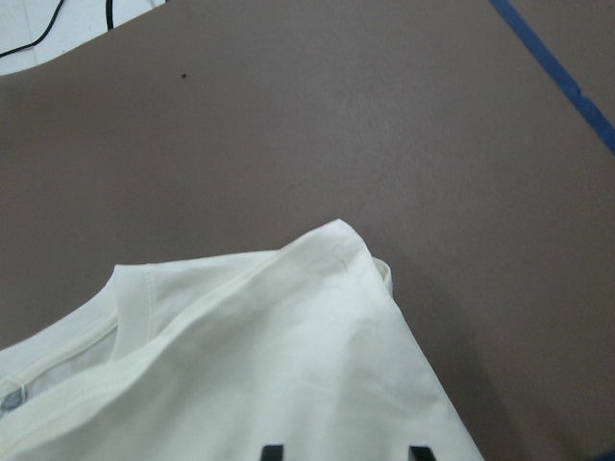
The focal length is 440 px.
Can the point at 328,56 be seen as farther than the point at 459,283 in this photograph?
Yes

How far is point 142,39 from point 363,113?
0.617 ft

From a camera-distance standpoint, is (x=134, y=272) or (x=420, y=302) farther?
(x=134, y=272)

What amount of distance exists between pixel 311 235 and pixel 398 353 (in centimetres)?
7.8

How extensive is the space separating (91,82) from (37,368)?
209mm

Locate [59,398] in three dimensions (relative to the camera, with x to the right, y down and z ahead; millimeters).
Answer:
(-138, 94, 245)

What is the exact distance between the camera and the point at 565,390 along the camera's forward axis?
0.695 ft

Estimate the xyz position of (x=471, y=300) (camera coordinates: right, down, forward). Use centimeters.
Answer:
(8.5, 3.7, 23.4)

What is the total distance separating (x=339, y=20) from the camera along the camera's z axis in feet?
1.022

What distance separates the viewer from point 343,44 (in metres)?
0.304

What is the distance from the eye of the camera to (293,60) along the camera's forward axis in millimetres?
308

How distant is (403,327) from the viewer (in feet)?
0.730

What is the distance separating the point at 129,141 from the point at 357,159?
16.2 centimetres

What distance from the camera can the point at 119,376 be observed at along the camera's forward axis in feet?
0.786

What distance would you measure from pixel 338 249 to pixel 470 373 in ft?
0.301

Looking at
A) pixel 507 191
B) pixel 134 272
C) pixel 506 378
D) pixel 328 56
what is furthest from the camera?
pixel 328 56

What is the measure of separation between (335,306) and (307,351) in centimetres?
2.8

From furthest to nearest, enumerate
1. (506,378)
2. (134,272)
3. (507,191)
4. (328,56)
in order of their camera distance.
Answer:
(328,56) > (134,272) > (507,191) > (506,378)

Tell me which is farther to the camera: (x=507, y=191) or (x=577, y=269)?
(x=507, y=191)

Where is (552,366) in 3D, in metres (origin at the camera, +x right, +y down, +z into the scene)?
(0.119, 0.067, 0.216)

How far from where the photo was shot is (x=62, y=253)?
29.3 cm

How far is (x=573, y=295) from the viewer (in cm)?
22.5

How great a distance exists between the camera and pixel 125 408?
0.233 m
